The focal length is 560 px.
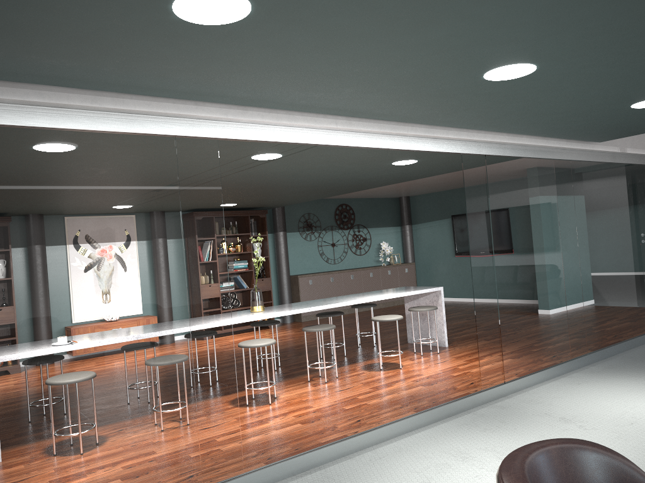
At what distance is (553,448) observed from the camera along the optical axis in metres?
1.26

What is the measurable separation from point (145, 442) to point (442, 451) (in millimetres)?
1698

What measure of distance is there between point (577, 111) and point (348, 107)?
1.68 m

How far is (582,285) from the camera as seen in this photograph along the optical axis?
16.8 ft

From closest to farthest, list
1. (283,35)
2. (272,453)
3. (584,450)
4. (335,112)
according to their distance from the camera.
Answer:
(584,450) < (283,35) < (335,112) < (272,453)

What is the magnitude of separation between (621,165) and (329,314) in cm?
343

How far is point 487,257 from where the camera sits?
4.32 meters

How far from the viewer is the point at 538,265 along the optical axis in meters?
4.71

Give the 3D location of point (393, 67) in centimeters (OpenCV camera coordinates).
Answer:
(32, -78, 251)

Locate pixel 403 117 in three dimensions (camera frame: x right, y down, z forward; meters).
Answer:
(0.51, -0.78, 3.53)

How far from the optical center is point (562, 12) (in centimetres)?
203

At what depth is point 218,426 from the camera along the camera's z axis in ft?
9.47

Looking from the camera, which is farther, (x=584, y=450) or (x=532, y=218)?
(x=532, y=218)

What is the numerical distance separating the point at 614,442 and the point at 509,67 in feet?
7.26

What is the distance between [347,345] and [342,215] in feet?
14.3

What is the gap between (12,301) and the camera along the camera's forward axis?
2.35 meters

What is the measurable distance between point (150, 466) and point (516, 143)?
352cm

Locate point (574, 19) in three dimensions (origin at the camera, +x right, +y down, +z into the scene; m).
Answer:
(0.95, -0.84, 2.11)

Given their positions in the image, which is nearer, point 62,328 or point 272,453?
point 62,328

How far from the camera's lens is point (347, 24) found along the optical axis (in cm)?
198

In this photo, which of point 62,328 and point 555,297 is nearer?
point 62,328

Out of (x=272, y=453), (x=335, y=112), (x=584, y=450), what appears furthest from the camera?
(x=272, y=453)

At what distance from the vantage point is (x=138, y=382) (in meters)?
2.64
